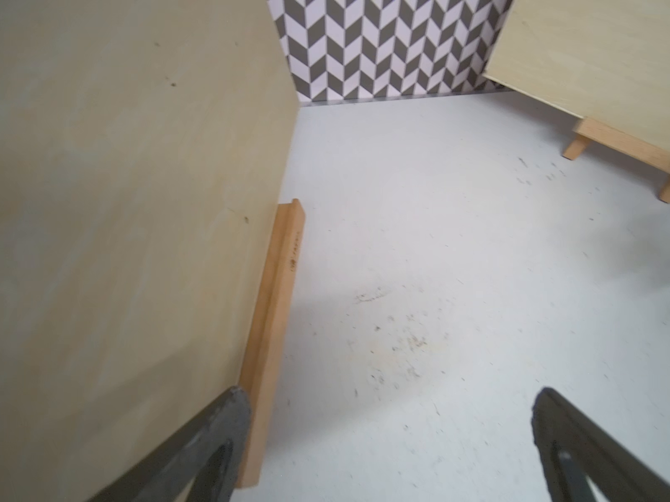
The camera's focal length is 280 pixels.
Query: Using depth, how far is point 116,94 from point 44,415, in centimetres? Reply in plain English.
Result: The direct distance between point 116,94 and point 44,415 works out to 10.7 centimeters.
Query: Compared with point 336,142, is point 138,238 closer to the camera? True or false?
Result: True.
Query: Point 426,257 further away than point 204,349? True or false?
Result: True.
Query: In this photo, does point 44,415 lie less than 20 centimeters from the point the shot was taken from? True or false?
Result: True.
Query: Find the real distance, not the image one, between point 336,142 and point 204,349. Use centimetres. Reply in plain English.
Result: The distance separating point 336,142 and point 204,349 is roughly 34.1 centimeters.
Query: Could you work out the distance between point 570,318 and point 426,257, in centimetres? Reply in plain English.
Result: Point 570,318 and point 426,257 sit about 16.7 centimeters from each other.
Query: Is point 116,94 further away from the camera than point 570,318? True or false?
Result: False.
